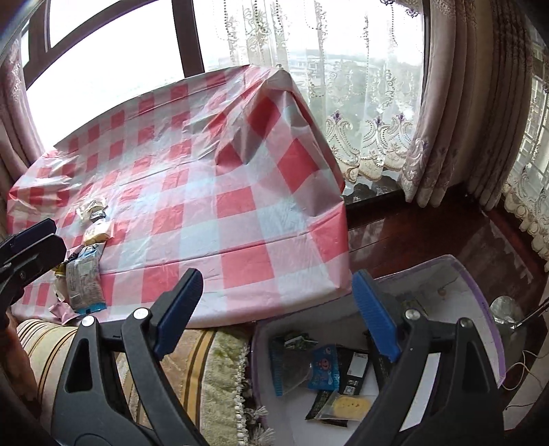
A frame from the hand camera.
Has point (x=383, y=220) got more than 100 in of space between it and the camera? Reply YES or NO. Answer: NO
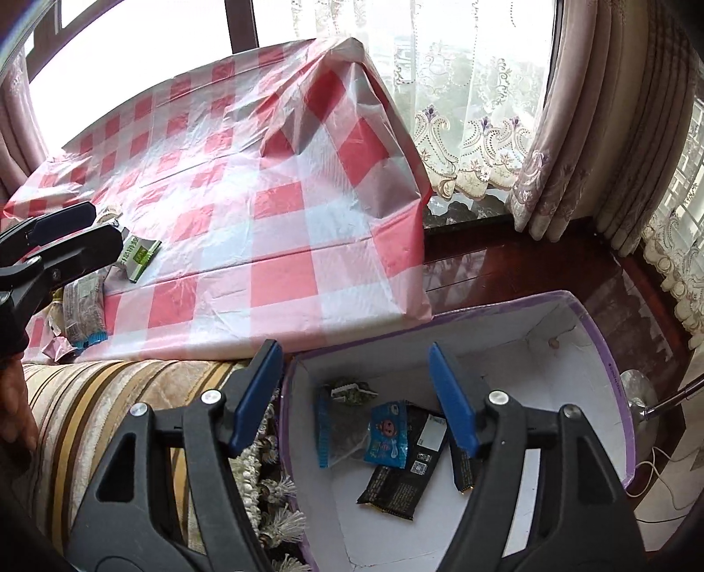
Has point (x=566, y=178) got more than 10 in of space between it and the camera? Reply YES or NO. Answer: YES
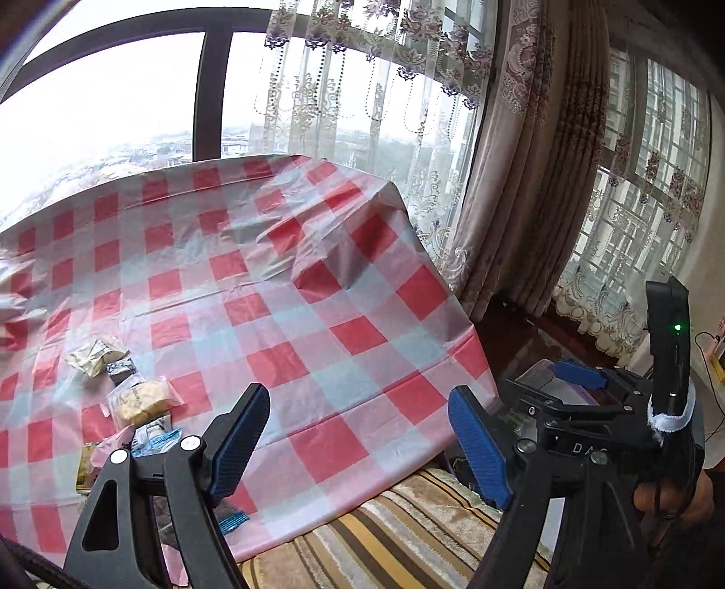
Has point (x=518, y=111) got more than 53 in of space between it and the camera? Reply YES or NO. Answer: NO
